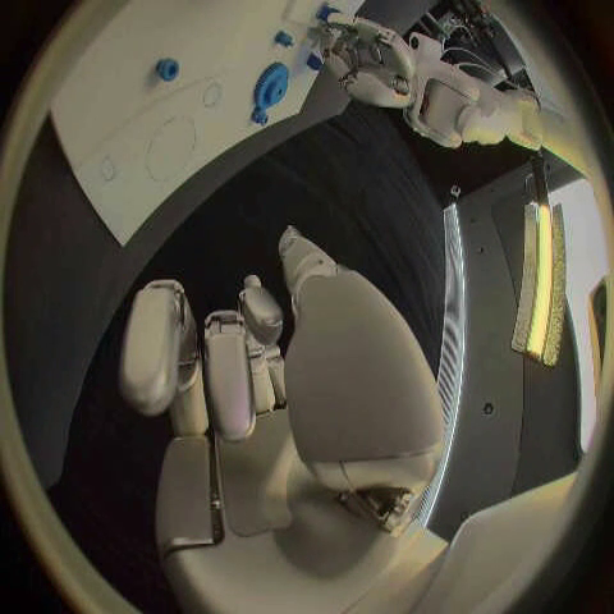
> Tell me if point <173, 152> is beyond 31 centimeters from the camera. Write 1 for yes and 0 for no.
0
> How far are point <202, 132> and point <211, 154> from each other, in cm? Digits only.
4.7
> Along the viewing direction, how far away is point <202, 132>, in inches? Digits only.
5.8
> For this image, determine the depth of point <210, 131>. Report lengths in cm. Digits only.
15.6
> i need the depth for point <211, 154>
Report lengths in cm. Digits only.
19.3
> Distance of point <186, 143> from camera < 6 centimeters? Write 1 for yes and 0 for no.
0
